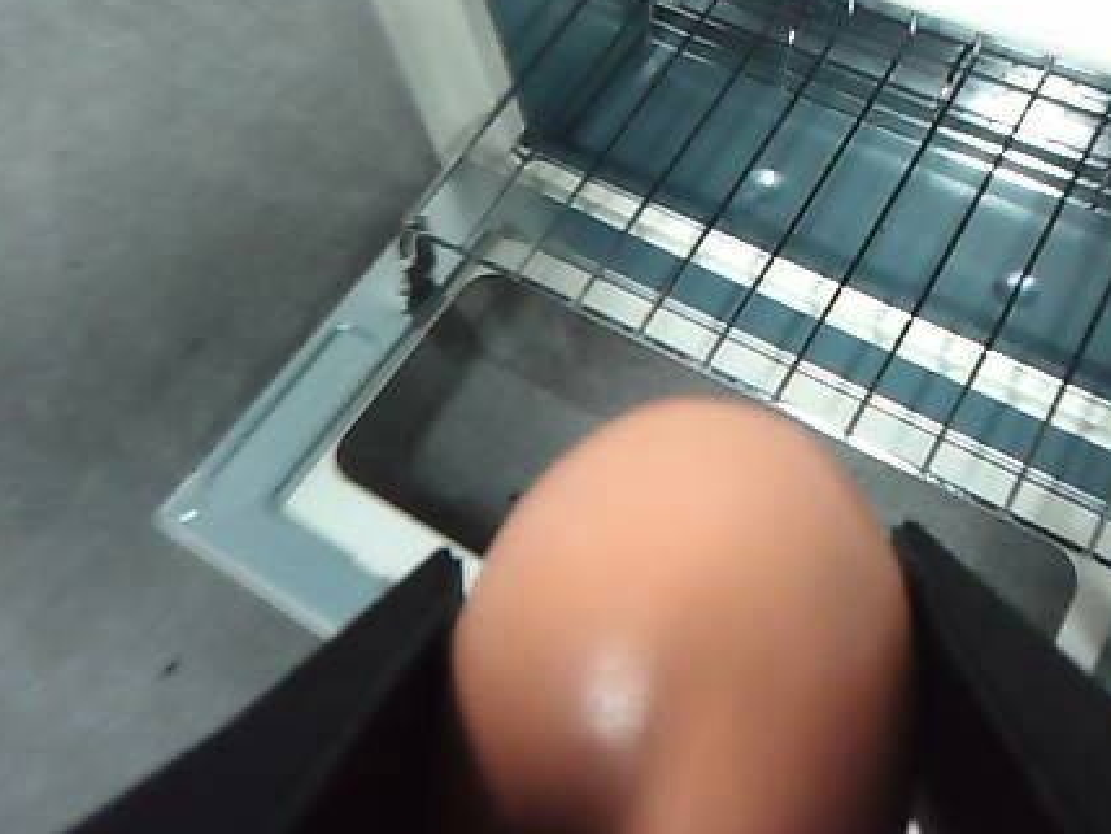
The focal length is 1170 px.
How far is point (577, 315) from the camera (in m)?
0.45
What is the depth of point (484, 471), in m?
0.42
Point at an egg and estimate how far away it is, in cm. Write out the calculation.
Position in the image: (681, 736)
Endpoints: (452, 658), (907, 658)
Apparent size = 907 − 452 = 455 px
Actual size ≈ 3.7 cm
Distance = focal length × actual size ÷ apparent size = 1170 × 3.7 ÷ 455 = 9.5 cm
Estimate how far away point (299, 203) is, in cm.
49.2
